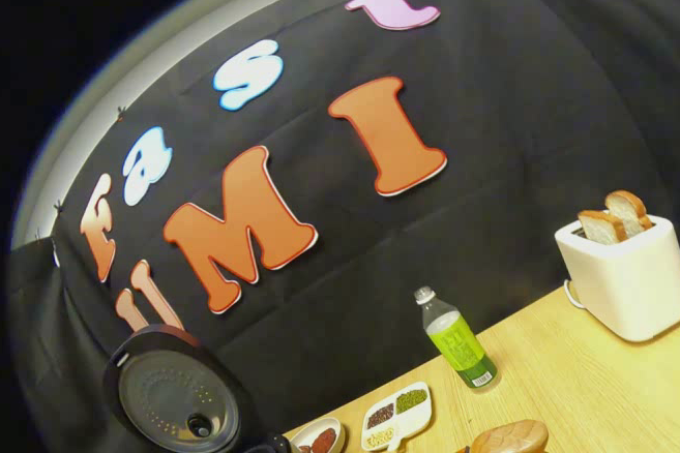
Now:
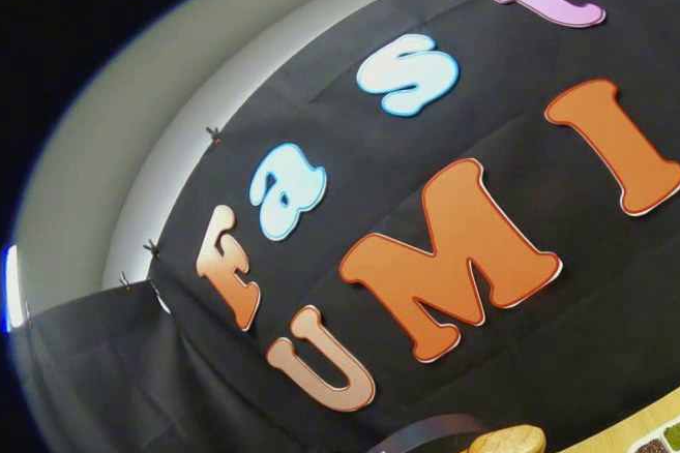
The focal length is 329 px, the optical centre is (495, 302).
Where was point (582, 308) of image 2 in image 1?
[330, 276]
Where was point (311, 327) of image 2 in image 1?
[143, 279]
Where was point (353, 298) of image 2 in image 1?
[170, 255]
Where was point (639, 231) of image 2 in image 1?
[392, 209]
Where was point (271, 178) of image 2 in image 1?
[139, 154]
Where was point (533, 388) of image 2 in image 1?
[298, 344]
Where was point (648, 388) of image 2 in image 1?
[399, 357]
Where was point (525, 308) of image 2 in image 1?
[289, 271]
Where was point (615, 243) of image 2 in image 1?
[369, 219]
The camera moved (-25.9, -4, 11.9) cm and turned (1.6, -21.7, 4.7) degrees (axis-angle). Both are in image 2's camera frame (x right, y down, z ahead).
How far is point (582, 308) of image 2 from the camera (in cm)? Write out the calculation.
Match in image 1: (330, 276)
Lens distortion: too large to triangulate
Estimated depth ≈ 61.4 cm
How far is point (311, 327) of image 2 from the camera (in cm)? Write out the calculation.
Match in image 1: (143, 279)
Lens distortion: too large to triangulate
Estimated depth ≈ 69.1 cm
